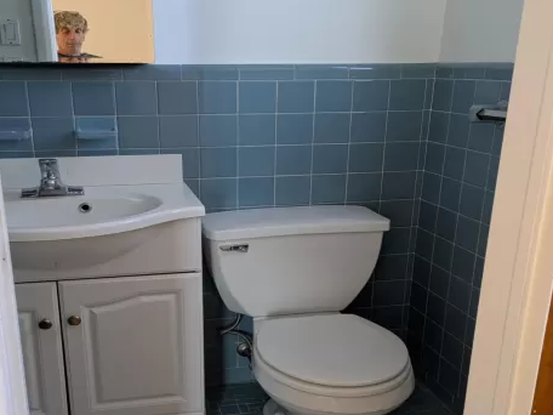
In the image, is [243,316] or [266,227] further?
[243,316]

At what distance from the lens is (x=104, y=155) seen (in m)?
1.67

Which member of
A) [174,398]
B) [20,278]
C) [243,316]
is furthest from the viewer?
[243,316]

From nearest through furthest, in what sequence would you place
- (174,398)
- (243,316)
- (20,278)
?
(20,278) → (174,398) → (243,316)

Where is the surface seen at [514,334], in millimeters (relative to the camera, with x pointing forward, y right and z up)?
(727, 300, -162)

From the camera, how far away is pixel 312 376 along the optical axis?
1384 mm

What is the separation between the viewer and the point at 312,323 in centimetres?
166

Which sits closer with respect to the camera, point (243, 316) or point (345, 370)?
point (345, 370)

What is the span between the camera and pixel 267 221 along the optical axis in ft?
5.51

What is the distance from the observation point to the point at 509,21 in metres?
1.60

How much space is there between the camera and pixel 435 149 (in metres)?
1.92

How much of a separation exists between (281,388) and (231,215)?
58cm

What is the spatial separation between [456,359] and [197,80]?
1.24 metres

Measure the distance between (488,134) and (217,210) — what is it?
0.85 metres

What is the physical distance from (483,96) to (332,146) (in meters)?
0.47

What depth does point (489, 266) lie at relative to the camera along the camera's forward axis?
76cm

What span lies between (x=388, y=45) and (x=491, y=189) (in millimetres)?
565

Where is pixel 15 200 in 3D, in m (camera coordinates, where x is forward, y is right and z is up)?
(1.54, -0.76, 0.02)

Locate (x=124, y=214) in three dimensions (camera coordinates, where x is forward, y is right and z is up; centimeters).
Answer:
(161, -46, -2)

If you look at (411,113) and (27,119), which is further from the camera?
(411,113)

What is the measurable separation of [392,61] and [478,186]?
490 mm

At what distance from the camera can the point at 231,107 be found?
1747mm

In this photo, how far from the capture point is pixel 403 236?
2.04 metres
